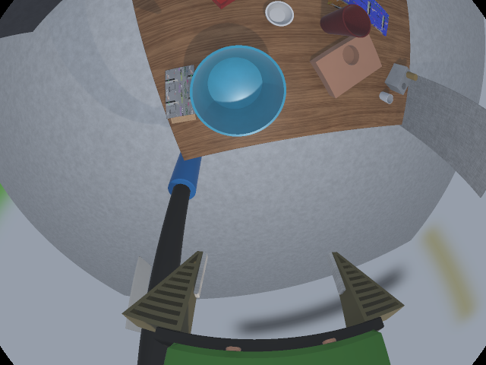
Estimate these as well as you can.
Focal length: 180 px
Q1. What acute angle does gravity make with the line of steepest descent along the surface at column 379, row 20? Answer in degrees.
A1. 71

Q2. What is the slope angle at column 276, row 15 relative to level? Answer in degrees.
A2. 0

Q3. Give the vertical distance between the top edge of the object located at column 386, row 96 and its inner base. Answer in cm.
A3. 3

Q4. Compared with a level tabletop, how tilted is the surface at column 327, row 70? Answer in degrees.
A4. 0

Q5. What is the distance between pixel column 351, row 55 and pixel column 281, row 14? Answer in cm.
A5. 20

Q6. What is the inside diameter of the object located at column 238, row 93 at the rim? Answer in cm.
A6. 16

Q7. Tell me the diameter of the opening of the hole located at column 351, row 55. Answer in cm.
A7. 5

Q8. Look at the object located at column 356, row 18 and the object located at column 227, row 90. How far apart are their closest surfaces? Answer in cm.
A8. 16

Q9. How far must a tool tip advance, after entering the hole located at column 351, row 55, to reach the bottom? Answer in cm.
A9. 2

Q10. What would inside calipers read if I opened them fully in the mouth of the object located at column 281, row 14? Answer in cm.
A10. 6

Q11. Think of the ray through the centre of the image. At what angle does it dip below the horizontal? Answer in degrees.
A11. 50

